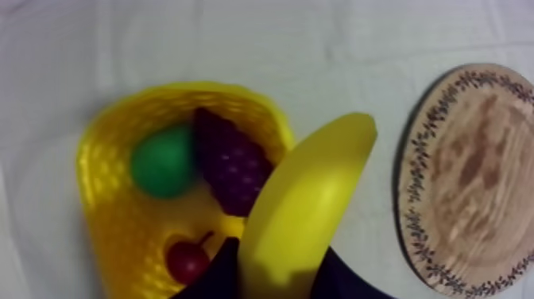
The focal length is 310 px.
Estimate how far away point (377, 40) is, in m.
0.332
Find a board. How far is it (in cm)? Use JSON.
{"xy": [469, 178], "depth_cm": 32.8}
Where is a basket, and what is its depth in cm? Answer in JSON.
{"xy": [106, 207], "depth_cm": 25.4}
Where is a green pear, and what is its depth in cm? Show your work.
Location: (162, 161)
Edge pixels: (159, 132), (164, 197)
Span in the image = sqrt((164 - 159)**2 + (197 - 132)**2) = 65 px
Actual span ~ 6.5 cm
Depth = focal length * actual span / span in the image = 310 * 6.5 / 65 = 31.0 cm
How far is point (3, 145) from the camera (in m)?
0.352
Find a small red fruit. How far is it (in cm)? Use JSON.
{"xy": [187, 259], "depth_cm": 30.1}
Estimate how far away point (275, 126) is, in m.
0.237
